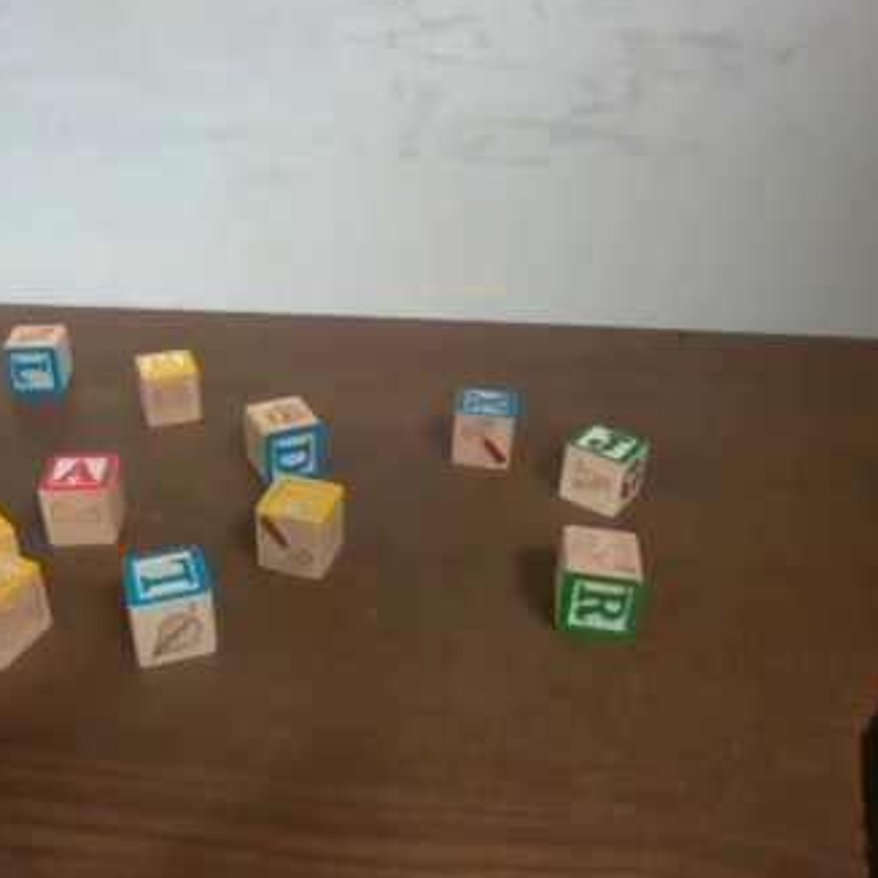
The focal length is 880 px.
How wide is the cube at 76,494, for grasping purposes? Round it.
approx. 4 cm

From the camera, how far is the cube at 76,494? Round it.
approx. 38 cm

